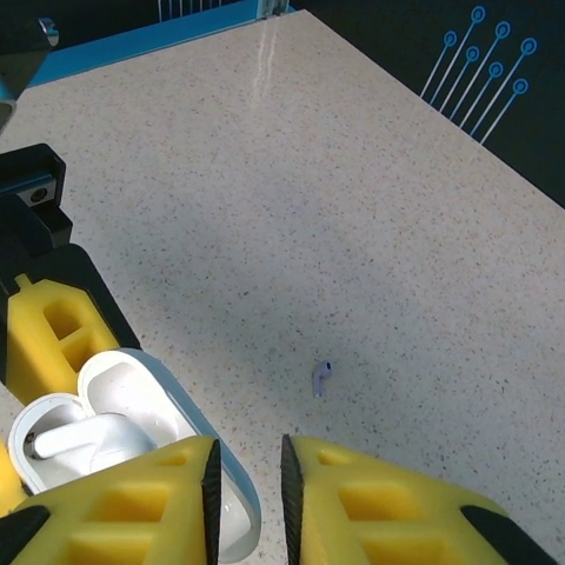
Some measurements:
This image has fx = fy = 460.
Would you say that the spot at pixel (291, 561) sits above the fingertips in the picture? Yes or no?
no
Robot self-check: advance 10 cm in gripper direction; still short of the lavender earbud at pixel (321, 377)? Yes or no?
yes
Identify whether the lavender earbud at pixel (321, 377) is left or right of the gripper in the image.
right
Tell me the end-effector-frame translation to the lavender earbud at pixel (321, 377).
6.6 cm right / 17.8 cm down / 26.1 cm forward
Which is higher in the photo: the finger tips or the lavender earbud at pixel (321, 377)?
the lavender earbud at pixel (321, 377)
